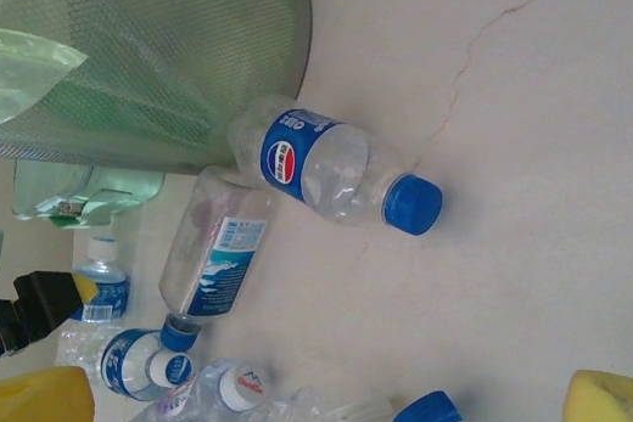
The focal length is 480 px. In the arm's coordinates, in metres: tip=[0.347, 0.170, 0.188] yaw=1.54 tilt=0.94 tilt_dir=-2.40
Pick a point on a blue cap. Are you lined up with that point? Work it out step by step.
Blue cap: pixel (414, 200)
Spot straight below the gripper: (589, 336)
Offset right in the image ~ -0.067 m
Offset up in the image ~ 0.067 m
Image right, in the arm's axes = (cos(yaw), sin(yaw)) = (cos(1.54), sin(1.54)) = (0.031, 1.000)
Image up, in the arm's axes = (-sin(yaw), cos(yaw)) = (-1.000, 0.031)
Move = offset right * image right + offset up * image up = -0.067 * (0.031, 1.000) + 0.067 * (-1.000, 0.031) = (-0.069, -0.065) m
Goal = tip + move = (0.347, 0.170) + (-0.069, -0.065) = (0.278, 0.105) m
Distance to move = sqrt((-0.069)**2 + (-0.065)**2) = 0.095 m
Lined up (within 0.02 m)? 0.095 >= 0.02, so no
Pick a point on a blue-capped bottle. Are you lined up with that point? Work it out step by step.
Blue-capped bottle: pixel (319, 159)
Spot straight below the gripper: (589, 336)
Offset right in the image ~ -0.118 m
Offset up in the image ~ 0.094 m
Image right, in the arm's axes = (cos(yaw), sin(yaw)) = (cos(1.54), sin(1.54)) = (0.031, 1.000)
Image up, in the arm's axes = (-sin(yaw), cos(yaw)) = (-1.000, 0.031)
Move = offset right * image right + offset up * image up = -0.118 * (0.031, 1.000) + 0.094 * (-1.000, 0.031) = (-0.098, -0.115) m
Goal = tip + move = (0.347, 0.170) + (-0.098, -0.115) = (0.249, 0.055) m
Distance to move = sqrt((-0.098)**2 + (-0.115)**2) = 0.151 m
Lined up (within 0.02 m)? 0.151 >= 0.02, so no
